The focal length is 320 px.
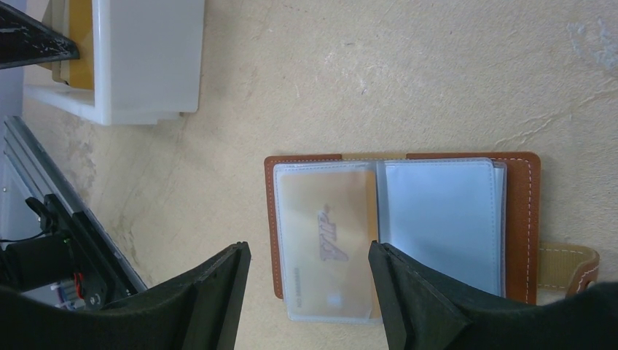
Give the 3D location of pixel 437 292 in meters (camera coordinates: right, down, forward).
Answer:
(0.029, 0.027, 0.075)

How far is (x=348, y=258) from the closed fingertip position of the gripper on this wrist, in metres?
0.041

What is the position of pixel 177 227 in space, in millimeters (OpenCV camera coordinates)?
(-133, 46, 305)

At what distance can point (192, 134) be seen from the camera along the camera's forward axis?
27.4 cm

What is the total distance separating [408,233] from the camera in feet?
0.542

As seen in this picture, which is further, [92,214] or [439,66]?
[92,214]

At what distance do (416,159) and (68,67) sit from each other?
0.935ft

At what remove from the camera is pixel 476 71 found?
0.495 feet

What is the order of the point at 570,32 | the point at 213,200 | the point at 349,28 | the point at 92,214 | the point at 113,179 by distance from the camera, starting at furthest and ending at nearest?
the point at 92,214 → the point at 113,179 → the point at 213,200 → the point at 349,28 → the point at 570,32

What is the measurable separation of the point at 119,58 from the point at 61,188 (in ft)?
1.208

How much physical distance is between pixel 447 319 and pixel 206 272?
0.221 feet

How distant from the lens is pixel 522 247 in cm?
14.0

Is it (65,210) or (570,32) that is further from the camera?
(65,210)

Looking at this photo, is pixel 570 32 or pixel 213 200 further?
pixel 213 200

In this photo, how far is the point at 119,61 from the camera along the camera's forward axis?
0.193 meters

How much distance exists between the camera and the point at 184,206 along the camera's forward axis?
11.59 inches

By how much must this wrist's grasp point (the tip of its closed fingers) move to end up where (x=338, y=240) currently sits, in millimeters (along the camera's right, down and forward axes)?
(15, 8, 31)

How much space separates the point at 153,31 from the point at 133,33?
15 mm

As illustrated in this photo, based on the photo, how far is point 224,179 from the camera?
0.848ft

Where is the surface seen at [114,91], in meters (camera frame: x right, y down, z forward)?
(-0.125, -0.055, 0.196)

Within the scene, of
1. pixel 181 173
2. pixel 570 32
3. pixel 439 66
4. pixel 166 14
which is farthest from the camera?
pixel 181 173

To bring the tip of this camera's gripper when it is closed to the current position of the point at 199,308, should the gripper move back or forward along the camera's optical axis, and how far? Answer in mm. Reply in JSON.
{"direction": "back", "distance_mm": 72}

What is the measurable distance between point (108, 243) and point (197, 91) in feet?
0.846

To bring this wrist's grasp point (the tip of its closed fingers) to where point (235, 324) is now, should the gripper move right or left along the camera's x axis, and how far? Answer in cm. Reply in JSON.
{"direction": "left", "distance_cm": 2.7}

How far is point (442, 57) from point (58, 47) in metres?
0.285

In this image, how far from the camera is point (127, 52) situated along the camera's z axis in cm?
19.6

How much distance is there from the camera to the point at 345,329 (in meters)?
0.212
